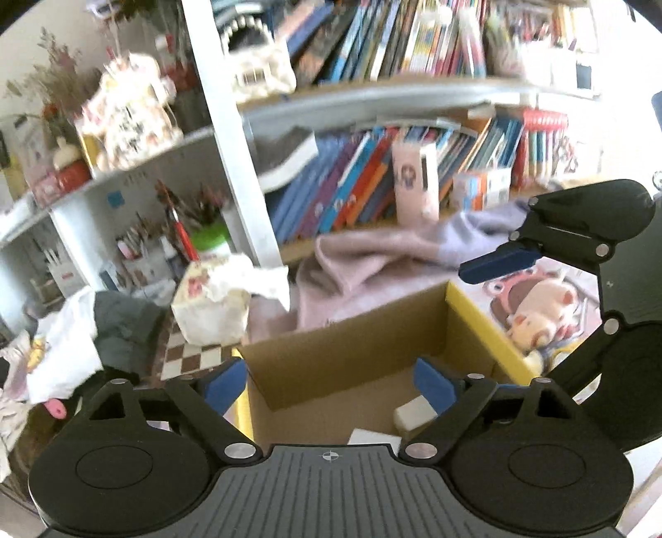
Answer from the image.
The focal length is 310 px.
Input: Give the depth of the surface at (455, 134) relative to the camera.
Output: 56.0 centimetres.
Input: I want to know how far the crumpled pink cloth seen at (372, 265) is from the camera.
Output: 48.1 centimetres.
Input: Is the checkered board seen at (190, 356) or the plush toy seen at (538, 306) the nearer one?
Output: The plush toy.
